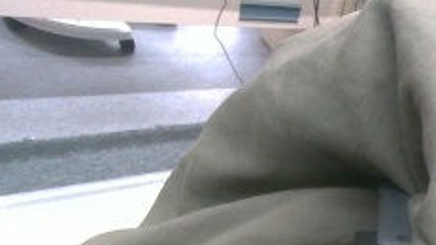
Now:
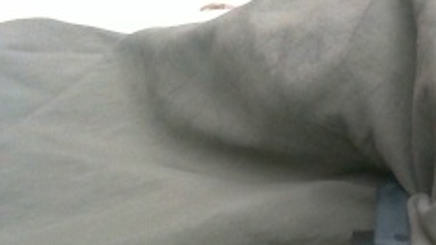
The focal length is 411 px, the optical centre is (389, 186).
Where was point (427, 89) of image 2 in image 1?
moved
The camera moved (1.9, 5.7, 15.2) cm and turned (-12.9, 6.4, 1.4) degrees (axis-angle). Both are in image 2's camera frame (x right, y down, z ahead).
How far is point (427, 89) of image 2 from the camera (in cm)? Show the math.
Same point in image 1: it moved, so can't triangulate
Depth ≈ 8.7 cm
